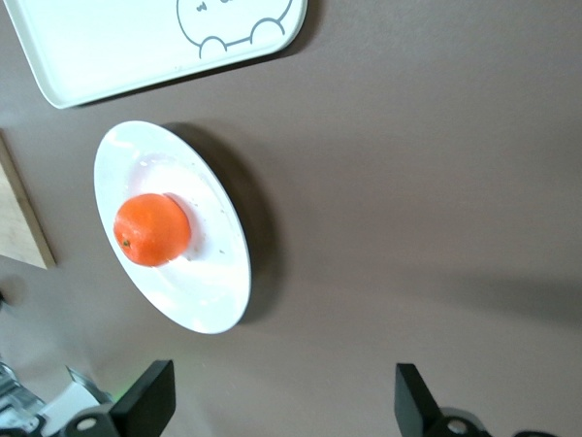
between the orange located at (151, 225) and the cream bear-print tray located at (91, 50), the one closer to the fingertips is the orange.
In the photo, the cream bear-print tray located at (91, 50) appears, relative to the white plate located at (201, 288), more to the left.
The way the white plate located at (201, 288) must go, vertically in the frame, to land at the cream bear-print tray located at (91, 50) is up.
